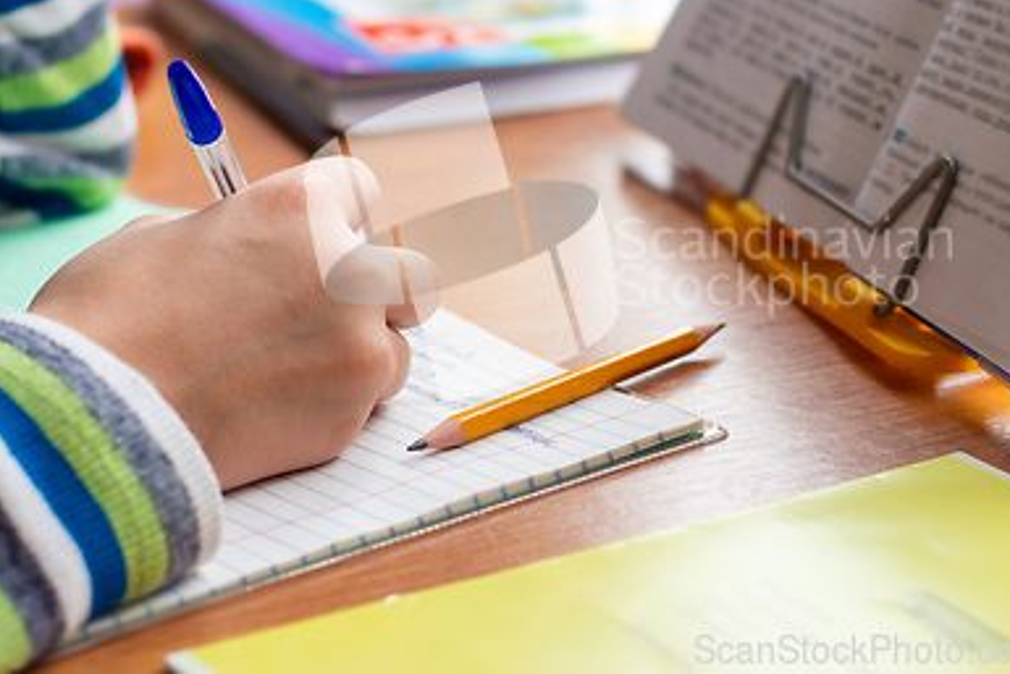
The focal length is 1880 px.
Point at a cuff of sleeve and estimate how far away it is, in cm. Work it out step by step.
Position in the image: (153, 428)
Endpoints: (27, 313), (219, 544)
Size in pixels = √((219 − 27)² + (544 − 313)²) = 300 px
Actual size ≈ 6.8 cm
Depth = focal length × actual size ÷ size in pixels = 1880 × 6.8 ÷ 300 = 42.6 cm
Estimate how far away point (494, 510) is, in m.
0.452
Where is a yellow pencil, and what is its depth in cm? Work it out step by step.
Position in the image: (562, 389)
Endpoints: (407, 449), (722, 326)
Size in pixels = √((722 − 407)² + (449 − 326)²) = 338 px
Actual size ≈ 8.7 cm
Depth = focal length × actual size ÷ size in pixels = 1880 × 8.7 ÷ 338 = 48.4 cm
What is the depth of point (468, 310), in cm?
51.5
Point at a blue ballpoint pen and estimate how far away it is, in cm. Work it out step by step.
Position in the image: (205, 129)
Endpoints: (177, 61), (234, 192)
Size in pixels = √((234 − 177)² + (192 − 61)²) = 143 px
Actual size ≈ 3.6 cm
Depth = focal length × actual size ÷ size in pixels = 1880 × 3.6 ÷ 143 = 47.3 cm
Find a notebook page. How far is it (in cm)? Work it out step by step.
Position in the image: (413, 478)
Endpoints: (72, 641), (680, 410)
Size in pixels = √((680 − 72)² + (641 − 410)²) = 650 px
Actual size ≈ 16.0 cm
Depth = focal length × actual size ÷ size in pixels = 1880 × 16.0 ÷ 650 = 46.3 cm
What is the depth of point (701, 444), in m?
0.479
